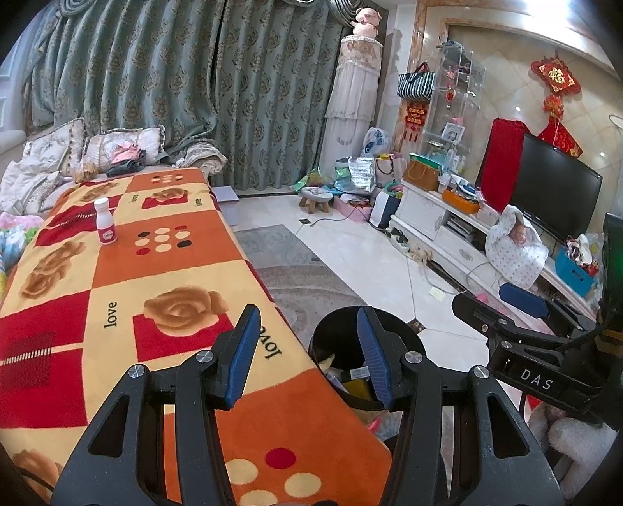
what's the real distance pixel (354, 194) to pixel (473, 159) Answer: 1.12 m
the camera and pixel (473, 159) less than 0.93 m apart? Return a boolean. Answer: False
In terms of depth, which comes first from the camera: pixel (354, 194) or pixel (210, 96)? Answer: Pixel (210, 96)
